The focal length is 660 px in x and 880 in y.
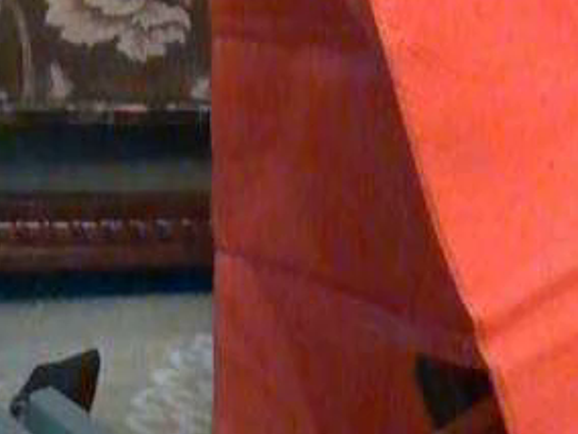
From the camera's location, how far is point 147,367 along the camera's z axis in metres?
0.934

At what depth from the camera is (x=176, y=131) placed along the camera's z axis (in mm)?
955

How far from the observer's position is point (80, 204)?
3.113 ft

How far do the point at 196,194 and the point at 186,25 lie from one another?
0.225m

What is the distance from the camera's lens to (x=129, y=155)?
95.1 cm

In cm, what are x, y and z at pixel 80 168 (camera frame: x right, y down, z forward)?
(-30.5, -5.3, 93.5)

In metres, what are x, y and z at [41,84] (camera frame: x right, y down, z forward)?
(-0.311, -0.124, 0.794)

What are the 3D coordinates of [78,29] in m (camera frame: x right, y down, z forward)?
(-0.266, -0.177, 0.800)

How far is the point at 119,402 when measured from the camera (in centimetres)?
87.1

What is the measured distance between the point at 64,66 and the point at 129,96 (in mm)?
87

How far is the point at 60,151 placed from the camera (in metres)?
0.918

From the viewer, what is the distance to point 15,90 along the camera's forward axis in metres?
0.786

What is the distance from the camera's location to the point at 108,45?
81.5cm

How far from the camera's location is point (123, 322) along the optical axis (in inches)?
39.61
